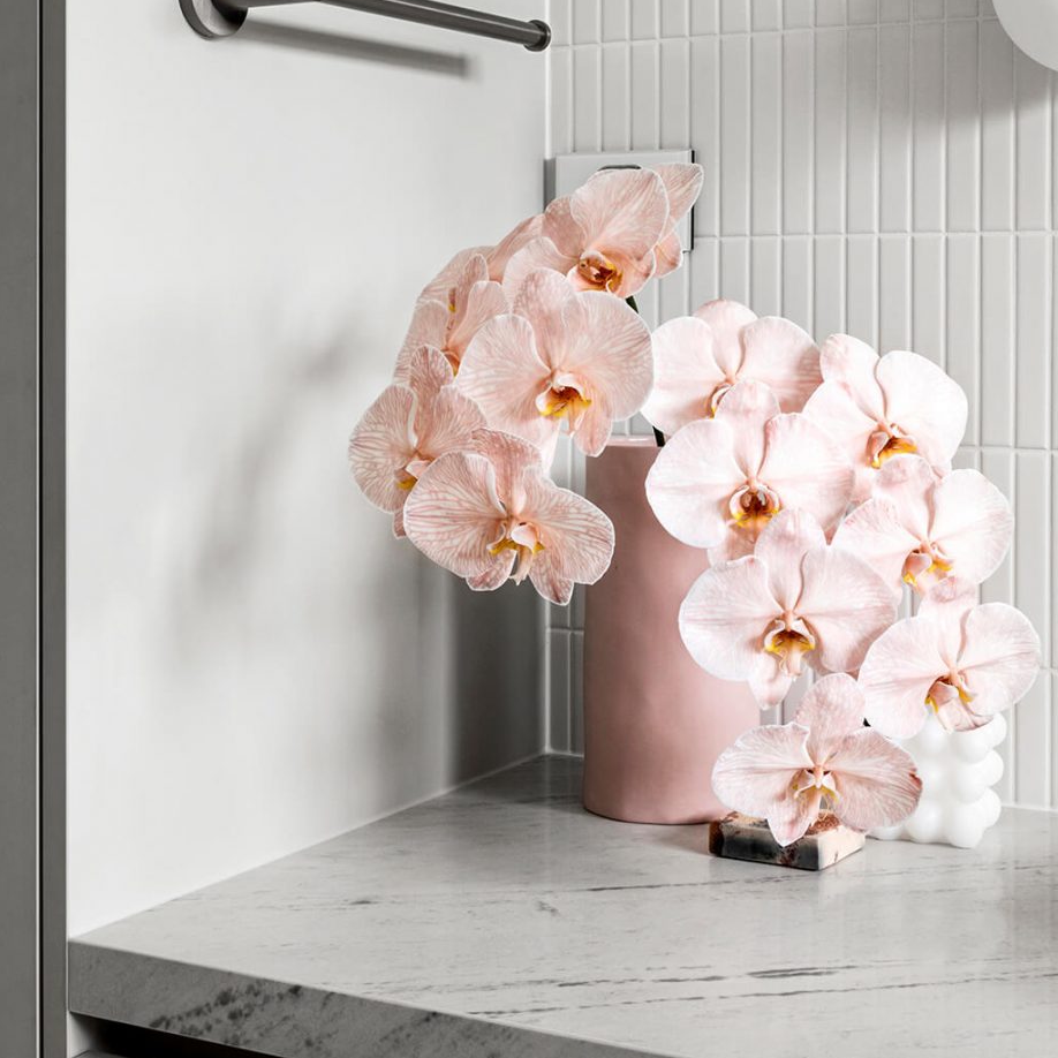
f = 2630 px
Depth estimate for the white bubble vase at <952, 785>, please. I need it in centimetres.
164 cm
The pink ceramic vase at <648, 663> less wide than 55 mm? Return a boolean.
false
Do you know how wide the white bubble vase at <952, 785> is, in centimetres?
9 cm
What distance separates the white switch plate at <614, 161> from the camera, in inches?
73 in
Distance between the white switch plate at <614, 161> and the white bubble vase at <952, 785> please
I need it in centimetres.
51 cm
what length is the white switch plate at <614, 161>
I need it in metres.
0.11 m
